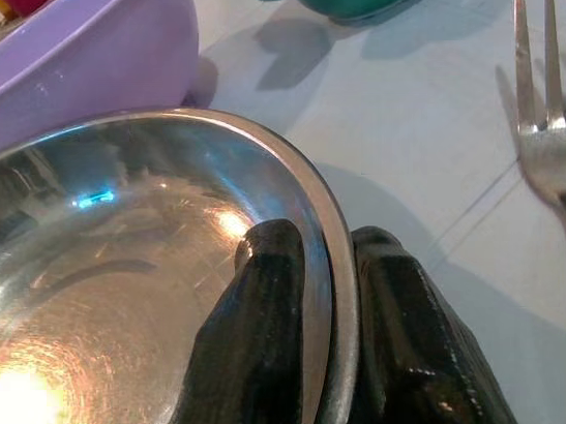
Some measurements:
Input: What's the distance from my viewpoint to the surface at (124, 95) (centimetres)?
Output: Roughly 15.9 centimetres from the viewpoint.
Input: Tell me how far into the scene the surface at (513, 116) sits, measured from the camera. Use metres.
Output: It's about 0.120 metres away.
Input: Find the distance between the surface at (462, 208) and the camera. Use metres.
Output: Its depth is about 0.110 metres.
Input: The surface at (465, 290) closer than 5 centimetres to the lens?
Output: No.
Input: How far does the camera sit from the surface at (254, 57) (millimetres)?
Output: 222 millimetres, roughly.
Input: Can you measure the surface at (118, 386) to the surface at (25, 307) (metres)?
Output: Approximately 0.060 metres.
